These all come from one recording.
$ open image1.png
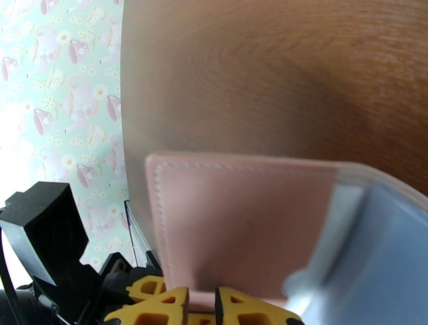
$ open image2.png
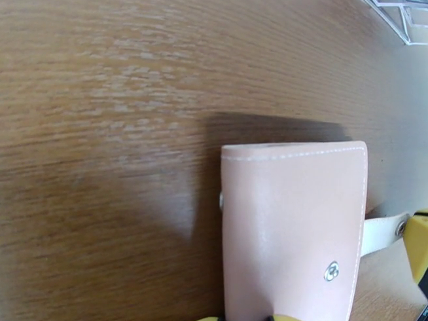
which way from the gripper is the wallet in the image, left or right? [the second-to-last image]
Right
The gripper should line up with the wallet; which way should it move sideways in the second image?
Right
